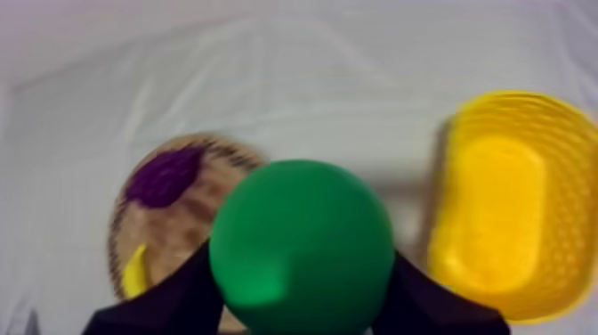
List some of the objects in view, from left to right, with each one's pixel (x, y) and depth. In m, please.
- round woven basket: [125, 234]; 0.458 m
- purple grape bunch: [162, 180]; 0.417 m
- yellow plastic basket: [514, 232]; 0.352 m

